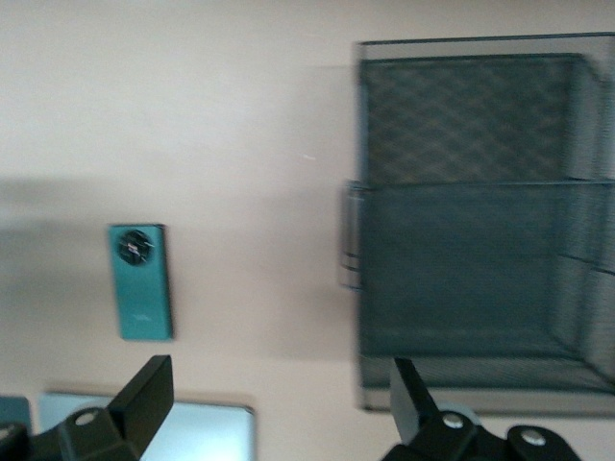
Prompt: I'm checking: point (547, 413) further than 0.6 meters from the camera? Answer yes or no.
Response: no

